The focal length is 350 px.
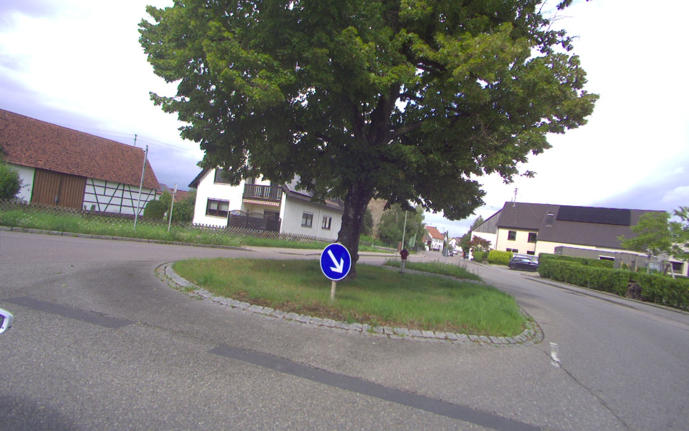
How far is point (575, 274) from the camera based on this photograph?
2209cm

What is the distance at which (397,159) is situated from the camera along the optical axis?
25.6ft

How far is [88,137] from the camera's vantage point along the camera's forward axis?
130 feet

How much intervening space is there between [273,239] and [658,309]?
761 inches

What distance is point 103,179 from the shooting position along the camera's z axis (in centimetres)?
3793

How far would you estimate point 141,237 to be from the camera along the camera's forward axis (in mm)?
13744

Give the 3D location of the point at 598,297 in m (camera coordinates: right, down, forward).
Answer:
(11.83, 3.28, 16.63)

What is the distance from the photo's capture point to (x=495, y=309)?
7264mm

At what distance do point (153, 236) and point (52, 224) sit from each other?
3129mm

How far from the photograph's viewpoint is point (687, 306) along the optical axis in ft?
43.7

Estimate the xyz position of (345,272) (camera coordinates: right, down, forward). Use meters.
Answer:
(-0.02, 0.75, 5.85)

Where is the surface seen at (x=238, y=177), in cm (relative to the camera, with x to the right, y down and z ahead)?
(-304, -129, 998)

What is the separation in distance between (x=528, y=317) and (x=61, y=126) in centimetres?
4703

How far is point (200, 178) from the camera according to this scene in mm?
32127

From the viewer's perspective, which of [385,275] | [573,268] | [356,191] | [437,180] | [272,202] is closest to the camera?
[356,191]

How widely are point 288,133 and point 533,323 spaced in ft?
22.9

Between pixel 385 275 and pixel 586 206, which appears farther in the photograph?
pixel 586 206

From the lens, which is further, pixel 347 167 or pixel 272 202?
pixel 272 202

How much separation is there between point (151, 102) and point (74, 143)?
3998 centimetres

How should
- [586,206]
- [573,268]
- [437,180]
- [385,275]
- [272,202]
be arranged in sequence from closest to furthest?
1. [437,180]
2. [385,275]
3. [573,268]
4. [272,202]
5. [586,206]

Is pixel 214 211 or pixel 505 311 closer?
pixel 505 311

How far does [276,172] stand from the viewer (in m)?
10.1

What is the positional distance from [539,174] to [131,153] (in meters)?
48.0
